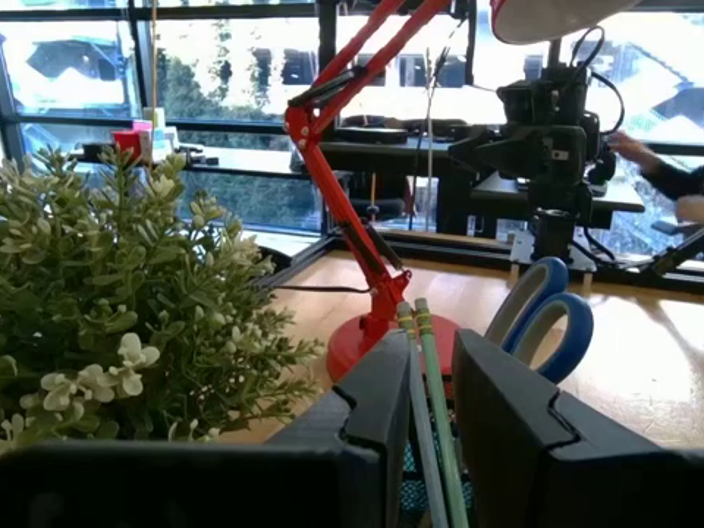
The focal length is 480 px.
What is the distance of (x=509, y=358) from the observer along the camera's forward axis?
85 mm

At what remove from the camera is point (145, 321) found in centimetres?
21.0

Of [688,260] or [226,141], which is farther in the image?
[226,141]

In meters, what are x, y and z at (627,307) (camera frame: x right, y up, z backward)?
(0.364, -0.057, -0.599)

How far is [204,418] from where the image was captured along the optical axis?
224 millimetres

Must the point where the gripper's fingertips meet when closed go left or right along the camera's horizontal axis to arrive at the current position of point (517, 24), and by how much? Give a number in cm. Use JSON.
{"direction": "right", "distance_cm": 8.6}

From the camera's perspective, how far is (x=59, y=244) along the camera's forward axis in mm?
193

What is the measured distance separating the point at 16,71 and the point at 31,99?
23.3 centimetres

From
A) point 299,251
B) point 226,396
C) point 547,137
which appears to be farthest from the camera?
point 299,251

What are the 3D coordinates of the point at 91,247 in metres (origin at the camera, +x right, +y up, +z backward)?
(-0.102, 0.007, -0.195)

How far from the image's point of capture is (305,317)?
0.569 meters

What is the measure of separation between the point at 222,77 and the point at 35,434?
3.681 metres

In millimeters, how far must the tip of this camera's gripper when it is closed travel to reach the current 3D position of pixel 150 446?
79

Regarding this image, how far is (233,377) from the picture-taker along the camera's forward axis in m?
0.238

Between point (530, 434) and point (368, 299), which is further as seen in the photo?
point (368, 299)

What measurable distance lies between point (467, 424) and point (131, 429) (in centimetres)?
16.6

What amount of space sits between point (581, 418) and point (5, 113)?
510.8cm

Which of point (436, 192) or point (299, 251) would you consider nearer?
point (299, 251)

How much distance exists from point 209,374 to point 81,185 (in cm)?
10.0

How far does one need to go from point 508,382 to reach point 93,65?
176.71 inches

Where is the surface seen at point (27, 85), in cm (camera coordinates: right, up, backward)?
(-259.0, 142.6, -399.3)

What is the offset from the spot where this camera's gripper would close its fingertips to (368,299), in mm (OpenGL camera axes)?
(5, -27, -518)

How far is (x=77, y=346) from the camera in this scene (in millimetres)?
192

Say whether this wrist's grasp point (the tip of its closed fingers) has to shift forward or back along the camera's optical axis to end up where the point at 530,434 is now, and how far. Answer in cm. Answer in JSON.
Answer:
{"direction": "back", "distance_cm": 4.8}

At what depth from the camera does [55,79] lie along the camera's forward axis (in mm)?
3907

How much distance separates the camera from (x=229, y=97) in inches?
137.94

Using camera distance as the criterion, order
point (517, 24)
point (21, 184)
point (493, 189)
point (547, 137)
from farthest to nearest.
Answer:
point (493, 189)
point (547, 137)
point (517, 24)
point (21, 184)
